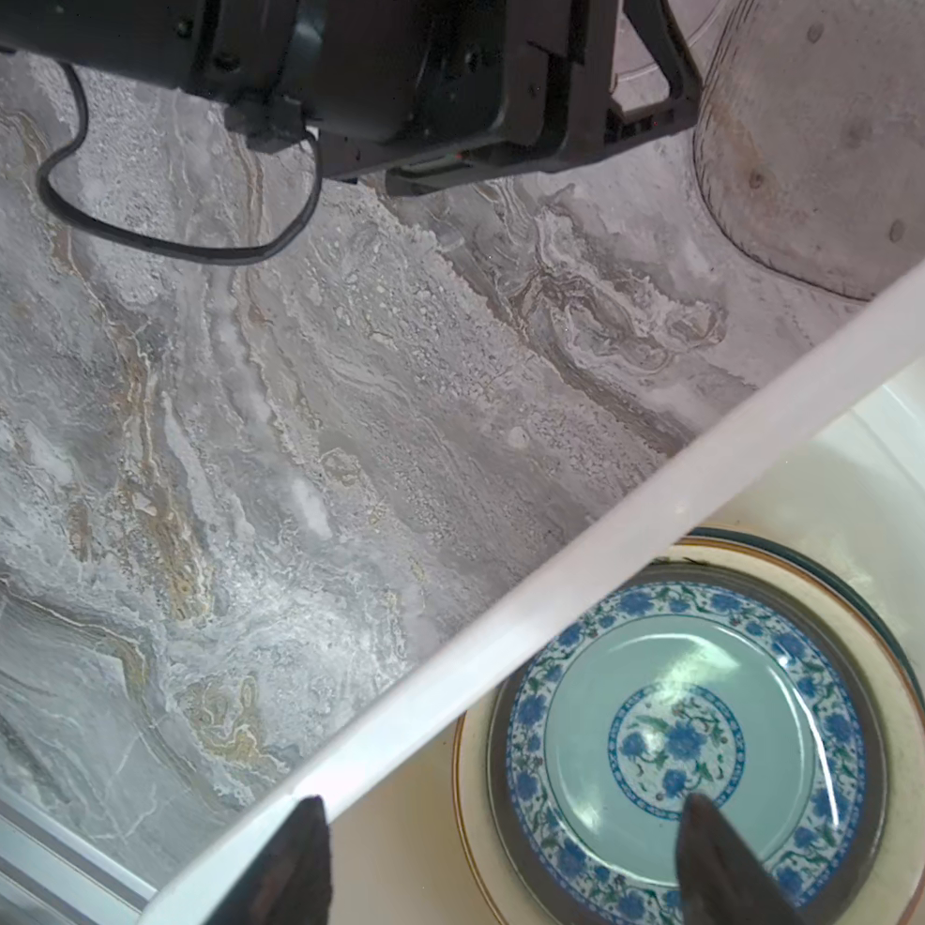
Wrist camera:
Operator: If one arm comes in from the left edge of the photo and another from the right, which arm is farther from the teal patterned plate located at (697, 687), left or right?
[A] right
[B] left
Robot: B
Operator: After turning this image 90 degrees to the left, is the teal patterned plate located at (697, 687) in the bottom or top half?
[A] bottom
[B] top
Robot: B
